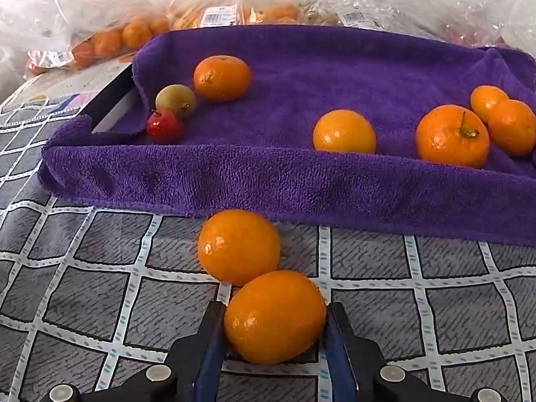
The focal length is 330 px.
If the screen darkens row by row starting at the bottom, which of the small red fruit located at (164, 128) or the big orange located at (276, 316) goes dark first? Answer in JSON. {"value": "the big orange"}
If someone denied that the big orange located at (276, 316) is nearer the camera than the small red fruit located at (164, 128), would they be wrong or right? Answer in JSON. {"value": "wrong"}
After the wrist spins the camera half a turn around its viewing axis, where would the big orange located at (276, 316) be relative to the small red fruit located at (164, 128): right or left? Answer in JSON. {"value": "left"}
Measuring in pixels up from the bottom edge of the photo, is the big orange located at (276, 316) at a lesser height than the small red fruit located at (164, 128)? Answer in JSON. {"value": "yes"}
